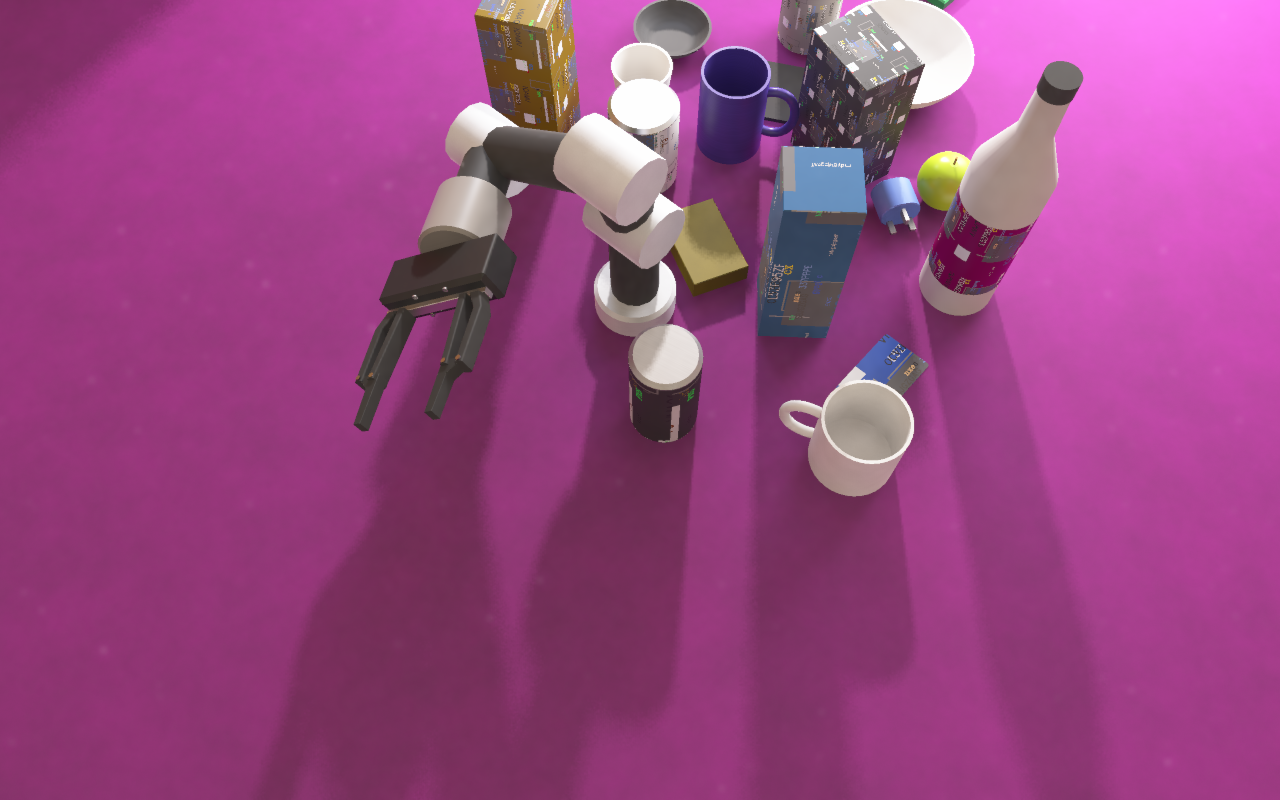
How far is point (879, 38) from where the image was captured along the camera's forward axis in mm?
976

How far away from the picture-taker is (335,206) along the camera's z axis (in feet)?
3.595

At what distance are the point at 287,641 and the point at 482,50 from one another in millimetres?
590

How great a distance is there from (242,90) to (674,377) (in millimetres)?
674

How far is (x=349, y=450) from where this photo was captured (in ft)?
3.179

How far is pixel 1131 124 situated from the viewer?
1141 mm

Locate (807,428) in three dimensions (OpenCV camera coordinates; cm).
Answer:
(15.9, 2.7, 95.0)

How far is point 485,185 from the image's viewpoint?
2.937 ft

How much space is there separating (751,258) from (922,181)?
0.199 m

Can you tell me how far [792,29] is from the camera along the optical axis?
3.794ft

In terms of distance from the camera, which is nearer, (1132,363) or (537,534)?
(537,534)

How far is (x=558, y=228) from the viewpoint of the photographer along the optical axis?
1.082 metres

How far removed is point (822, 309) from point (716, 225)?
16.0 centimetres

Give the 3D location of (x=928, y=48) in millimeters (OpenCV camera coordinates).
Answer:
(340, -414, 1179)

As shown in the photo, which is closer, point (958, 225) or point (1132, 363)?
point (958, 225)

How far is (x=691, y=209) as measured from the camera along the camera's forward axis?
3.485ft
